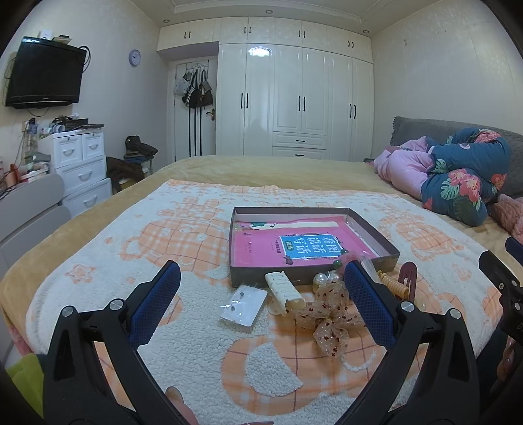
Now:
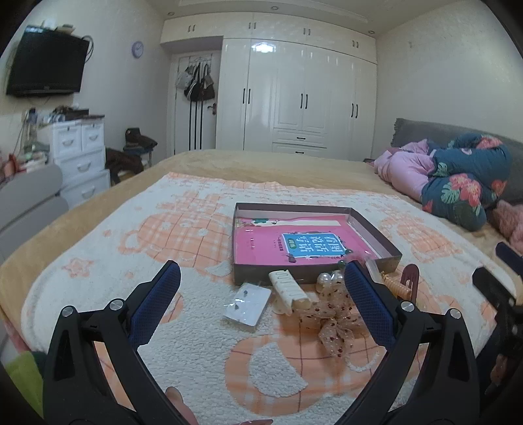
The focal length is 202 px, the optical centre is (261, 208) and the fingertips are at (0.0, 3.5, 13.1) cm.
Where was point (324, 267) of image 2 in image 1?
[320, 268]
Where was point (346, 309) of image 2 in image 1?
[342, 309]
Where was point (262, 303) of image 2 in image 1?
[258, 304]
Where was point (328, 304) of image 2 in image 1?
[323, 304]
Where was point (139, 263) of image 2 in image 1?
[140, 268]
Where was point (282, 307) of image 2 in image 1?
[278, 308]
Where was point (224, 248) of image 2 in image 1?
[222, 252]
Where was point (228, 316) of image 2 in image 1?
[224, 317]
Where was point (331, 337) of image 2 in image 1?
[325, 337]
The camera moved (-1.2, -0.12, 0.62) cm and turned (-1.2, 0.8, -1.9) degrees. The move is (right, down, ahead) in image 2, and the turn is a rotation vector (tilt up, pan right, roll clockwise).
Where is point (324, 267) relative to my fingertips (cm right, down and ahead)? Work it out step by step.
Same point in image 1: (320, 268)
Lens distortion: small
Corrected for the turn = (320, 268) rotated by (1.2, -0.8, 1.9) degrees = (315, 265)
Disparity in x = 315 - 324 = -9 px, too small to triangulate
Depth ≈ 27.5 cm
Right of the camera ≈ 9.2 cm
Down from the camera ≈ 8.7 cm
From the fingertips = (right, down, depth) - fingertips = (9.2, 8.7, 27.5) - (0.0, 3.5, 13.1) = (9.2, 5.2, 14.4) cm
Would the fingertips close on that exact spot? no
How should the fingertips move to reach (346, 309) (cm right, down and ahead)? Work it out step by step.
Same point in image 1: (342, 309)
Lens distortion: too large to triangulate
Depth ≈ 20.7 cm
Right of the camera ≈ 10.3 cm
Down from the camera ≈ 12.3 cm
From the fingertips = (right, down, depth) - fingertips = (10.3, 12.3, 20.7) - (0.0, 3.5, 13.1) = (10.3, 8.8, 7.6) cm
Would the fingertips close on that exact spot? no
